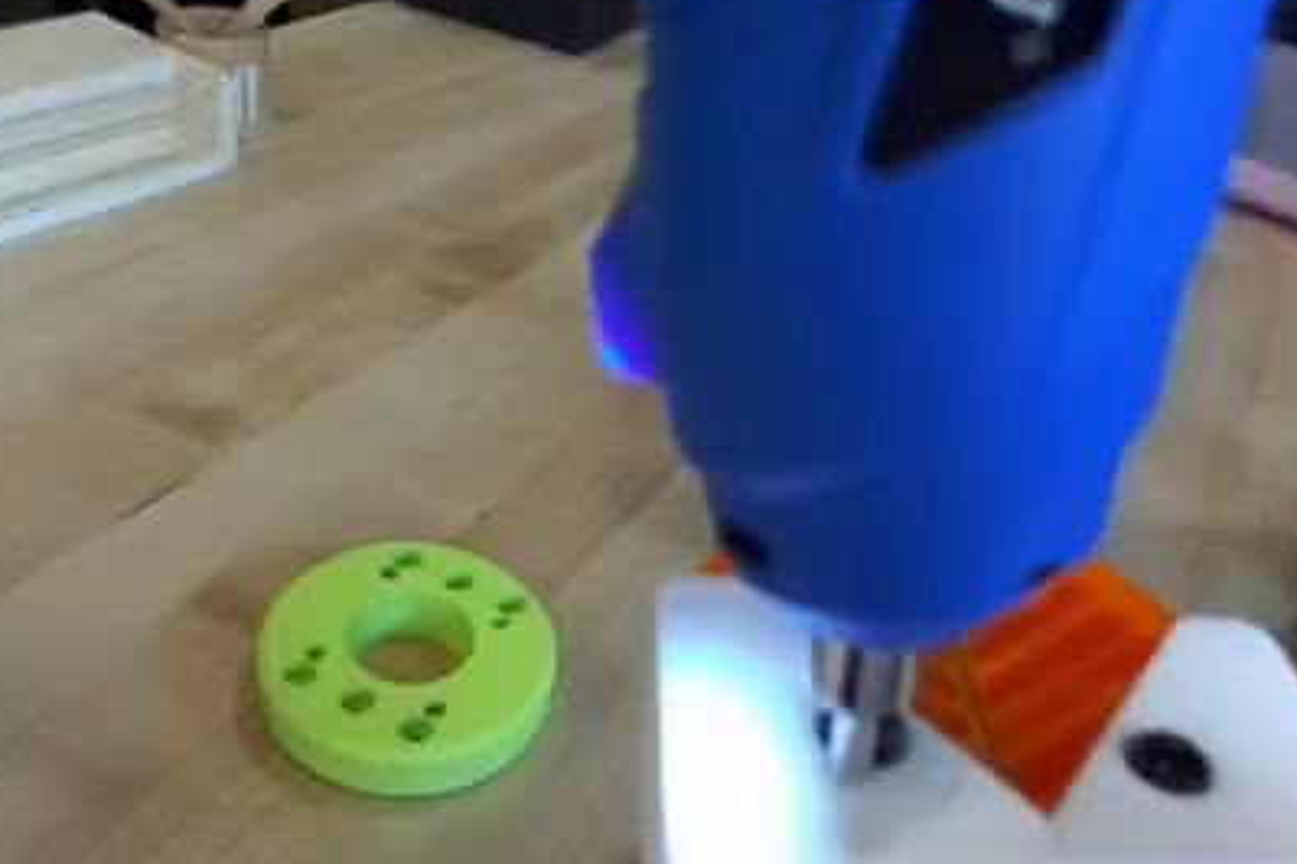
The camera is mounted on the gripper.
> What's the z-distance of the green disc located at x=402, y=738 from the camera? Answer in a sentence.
Looking through the camera, the green disc located at x=402, y=738 is about 33.5 centimeters away.
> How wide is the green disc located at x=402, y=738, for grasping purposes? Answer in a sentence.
To grasp the green disc located at x=402, y=738, the gripper must open about 8.9 centimeters.
